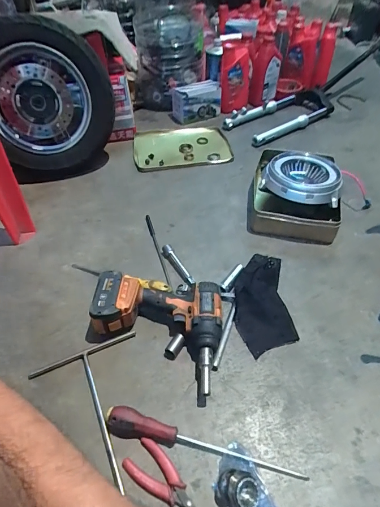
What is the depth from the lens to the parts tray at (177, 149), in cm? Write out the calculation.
Opposite edges: (132, 153), (229, 143)
True size parallel to the image plane ≈ 31.5 cm
Apparent size = √((229 − 132)² + (153 − 143)²) = 98 px
Focal length ≈ 340 px
Depth = focal length × true size ÷ apparent size = 340 × 31.5 ÷ 98 = 109.3 cm
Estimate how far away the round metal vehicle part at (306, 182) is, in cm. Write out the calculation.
Opposite edges: (263, 170), (342, 185)
True size parallel to the image plane ≈ 20.3 cm
Apparent size = √((342 − 263)² + (185 − 170)²) = 80 px
Depth = focal length × true size ÷ apparent size = 340 × 20.3 ÷ 80 = 86.3 cm
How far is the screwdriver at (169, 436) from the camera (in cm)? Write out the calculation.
Opposite edges: (107, 412), (309, 480)
True size parallel to the image plane ≈ 32.1 cm
Apparent size = √((309 − 107)² + (480 − 412)²) = 213 px
Depth = focal length × true size ÷ apparent size = 340 × 32.1 ÷ 213 = 51.2 cm
